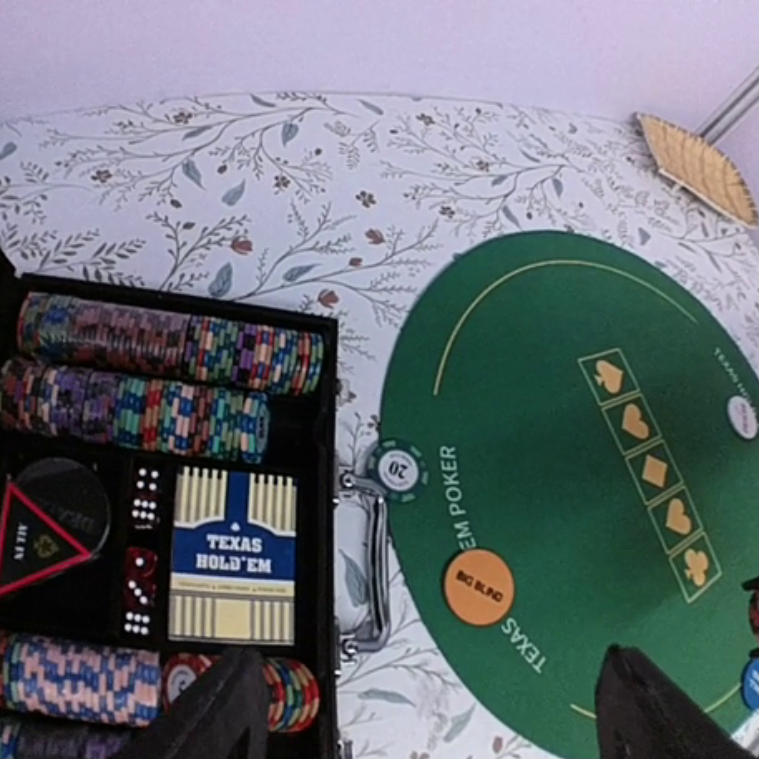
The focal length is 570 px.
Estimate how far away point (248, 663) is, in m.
0.09
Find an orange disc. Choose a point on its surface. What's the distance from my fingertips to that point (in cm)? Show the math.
Where the fingertips would meet: at (432, 678), depth ≈ 9.4 cm
Orange disc: at (477, 585), depth ≈ 34.2 cm
Ahead = object depth - fingertip depth = 34.2 - 9.4 = 24.8 cm
Right of the fingertips ≈ 2.9 cm
Down from the fingertips ≈ 7.0 cm
Distance = √(ahead² + right² + down²) = √(24.8² + 2.9² + 7.0²) = 25.9 cm
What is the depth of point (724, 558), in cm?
44.5
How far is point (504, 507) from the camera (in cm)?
37.7
